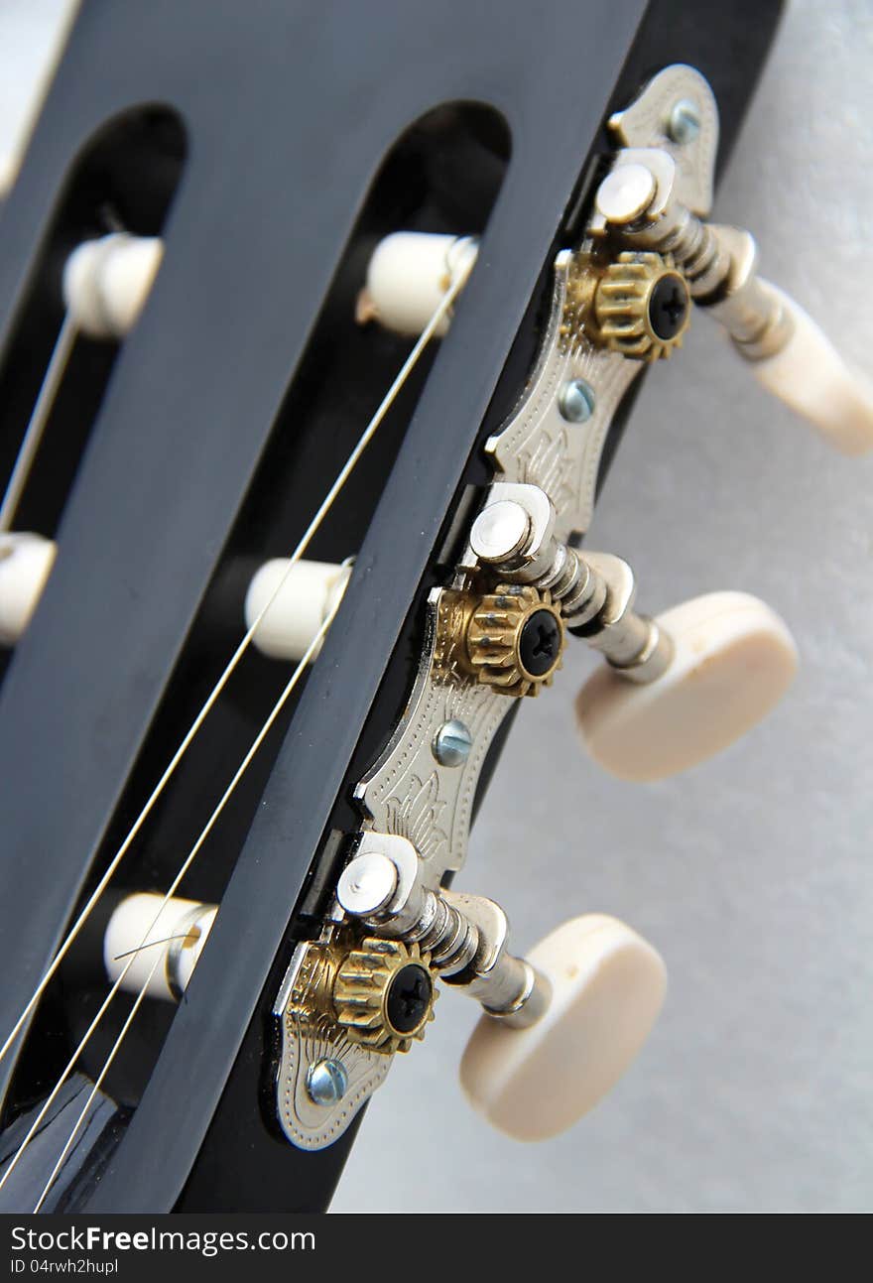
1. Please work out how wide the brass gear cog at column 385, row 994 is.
roughly 1.0 centimetres
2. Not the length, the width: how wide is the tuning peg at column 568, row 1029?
roughly 1.4 centimetres
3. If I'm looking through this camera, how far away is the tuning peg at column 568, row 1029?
roughly 23.2 centimetres
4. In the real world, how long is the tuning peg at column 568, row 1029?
roughly 2.4 centimetres
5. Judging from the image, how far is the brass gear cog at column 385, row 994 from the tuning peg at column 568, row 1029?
roughly 2.7 centimetres
